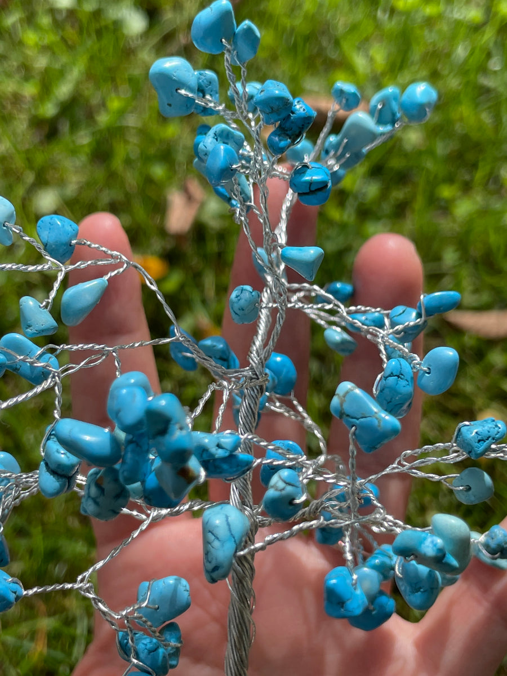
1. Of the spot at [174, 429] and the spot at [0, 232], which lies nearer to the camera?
spot at [174, 429]
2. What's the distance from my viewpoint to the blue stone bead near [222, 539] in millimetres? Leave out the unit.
179
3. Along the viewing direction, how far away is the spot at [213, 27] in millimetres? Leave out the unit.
192
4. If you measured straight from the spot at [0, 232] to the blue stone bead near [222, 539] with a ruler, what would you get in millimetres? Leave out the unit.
80
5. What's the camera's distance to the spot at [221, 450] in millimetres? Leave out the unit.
177
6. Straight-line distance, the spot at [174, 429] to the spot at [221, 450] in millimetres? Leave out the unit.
17
